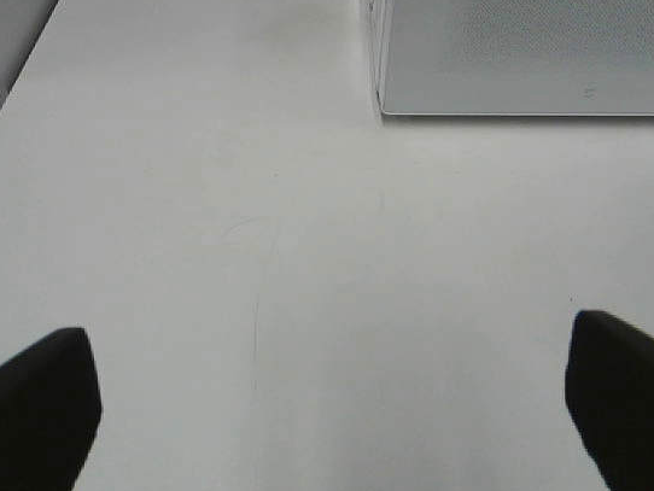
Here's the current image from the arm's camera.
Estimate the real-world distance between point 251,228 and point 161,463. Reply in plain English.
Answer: The straight-line distance between point 251,228 and point 161,463 is 18.5 cm.
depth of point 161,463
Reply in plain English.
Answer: The camera is separated from point 161,463 by 35.7 cm.
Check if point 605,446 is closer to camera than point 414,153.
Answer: yes
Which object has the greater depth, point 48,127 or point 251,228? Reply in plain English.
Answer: Between point 48,127 and point 251,228, the greater distance from the camera belongs to point 48,127.
